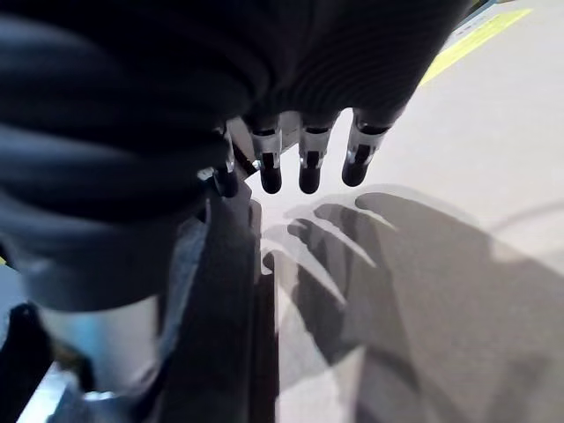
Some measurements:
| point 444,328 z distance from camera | 10cm. |
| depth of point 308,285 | 15cm. |
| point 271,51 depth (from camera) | 6cm. |
